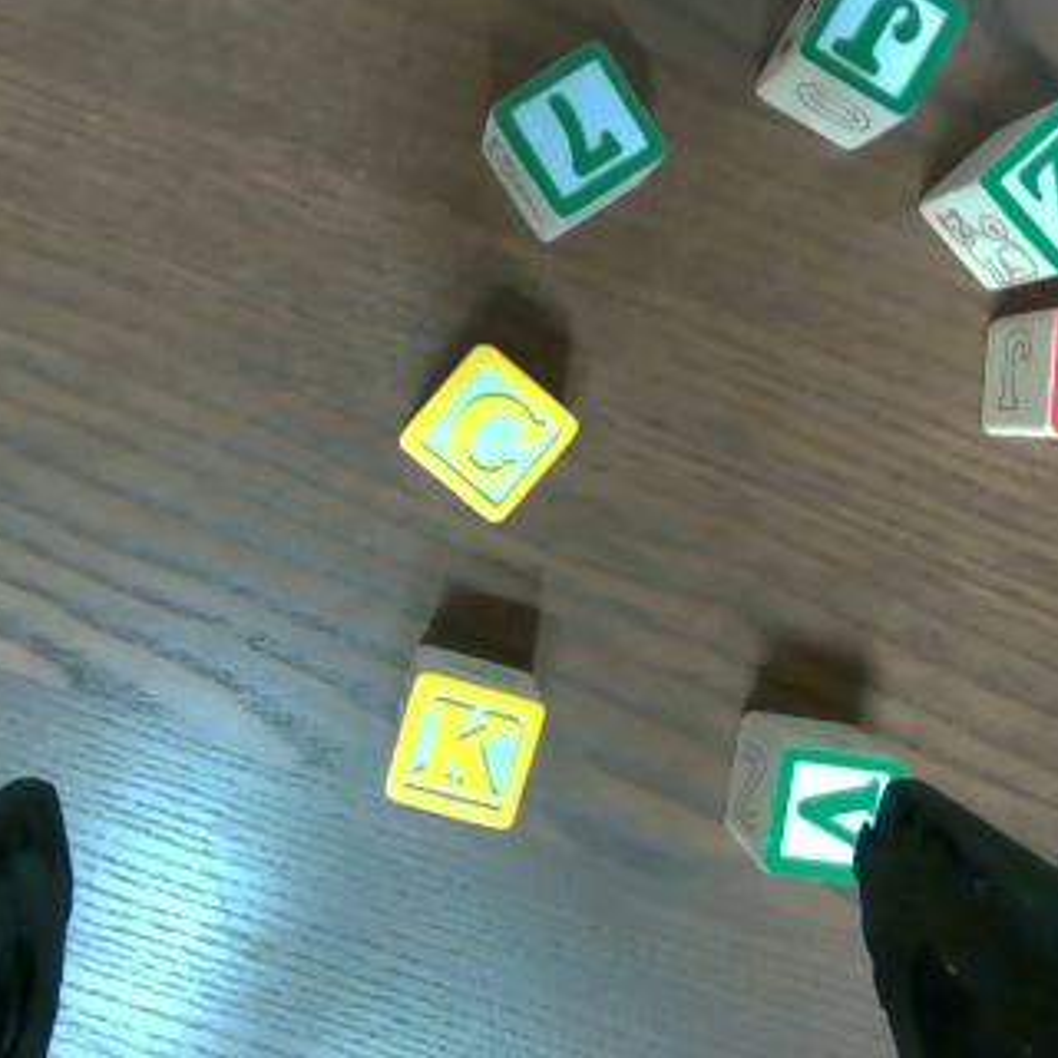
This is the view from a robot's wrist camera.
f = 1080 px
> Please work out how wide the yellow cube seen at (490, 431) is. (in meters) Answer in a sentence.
A grasp on the yellow cube seen at (490, 431) requires a jaw opening of about 0.030 m.
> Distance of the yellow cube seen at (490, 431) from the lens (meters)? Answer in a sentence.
The yellow cube seen at (490, 431) has a depth from the camera of 0.240 m.
